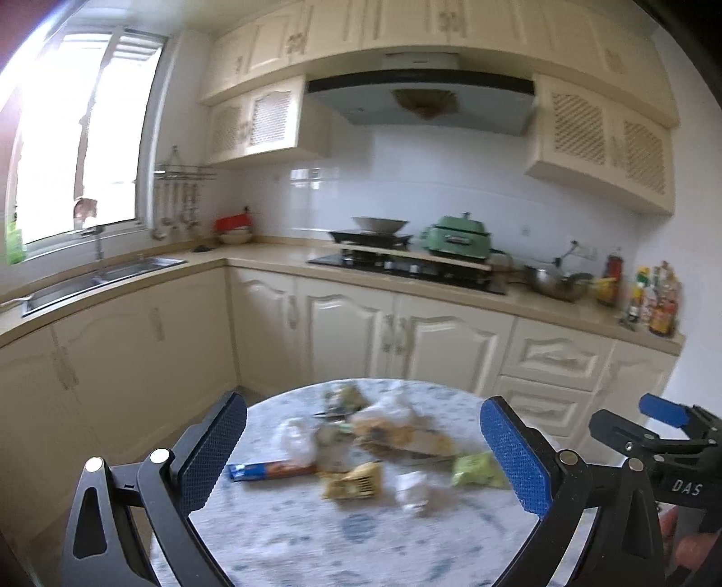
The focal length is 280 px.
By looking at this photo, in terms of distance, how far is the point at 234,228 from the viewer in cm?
167.3

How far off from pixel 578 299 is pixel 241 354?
1.65m

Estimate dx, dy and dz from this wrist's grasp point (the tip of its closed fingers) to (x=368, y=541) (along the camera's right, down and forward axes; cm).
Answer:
(0.5, 16.1, 6.6)

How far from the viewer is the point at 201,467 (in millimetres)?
72

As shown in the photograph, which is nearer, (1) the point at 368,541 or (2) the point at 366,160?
(1) the point at 368,541

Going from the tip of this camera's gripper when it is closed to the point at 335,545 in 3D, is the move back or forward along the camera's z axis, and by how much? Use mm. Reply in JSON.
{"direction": "forward", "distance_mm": 60}

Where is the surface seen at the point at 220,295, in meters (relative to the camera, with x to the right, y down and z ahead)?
(-0.668, -0.103, 1.238)

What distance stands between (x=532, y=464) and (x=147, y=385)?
1.28 meters

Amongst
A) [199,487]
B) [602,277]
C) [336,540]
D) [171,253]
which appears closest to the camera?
[199,487]

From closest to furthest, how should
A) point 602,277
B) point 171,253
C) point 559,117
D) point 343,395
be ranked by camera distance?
point 343,395 → point 559,117 → point 602,277 → point 171,253

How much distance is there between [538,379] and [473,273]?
46.6cm

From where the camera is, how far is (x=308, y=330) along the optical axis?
118.9 cm

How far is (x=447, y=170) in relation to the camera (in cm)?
130.0

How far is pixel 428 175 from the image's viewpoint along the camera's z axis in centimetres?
134.7

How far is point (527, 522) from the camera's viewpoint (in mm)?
197

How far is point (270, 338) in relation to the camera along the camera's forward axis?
1.29 meters

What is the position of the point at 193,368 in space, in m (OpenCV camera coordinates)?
(-0.774, 0.234, 1.143)

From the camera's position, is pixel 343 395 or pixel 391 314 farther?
pixel 391 314

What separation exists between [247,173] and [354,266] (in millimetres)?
1279

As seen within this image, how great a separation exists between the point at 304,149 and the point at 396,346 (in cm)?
111.4

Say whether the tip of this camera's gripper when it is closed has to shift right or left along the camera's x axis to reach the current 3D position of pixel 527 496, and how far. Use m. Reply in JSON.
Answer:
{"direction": "right", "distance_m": 0.053}

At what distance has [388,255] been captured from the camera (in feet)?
3.70

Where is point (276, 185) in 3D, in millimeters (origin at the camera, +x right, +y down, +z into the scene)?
(-562, -856, 1681)

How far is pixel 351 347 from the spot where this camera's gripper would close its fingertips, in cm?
101.1

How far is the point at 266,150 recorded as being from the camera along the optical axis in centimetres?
130.6

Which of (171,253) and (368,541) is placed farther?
(171,253)

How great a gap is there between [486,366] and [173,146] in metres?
2.00
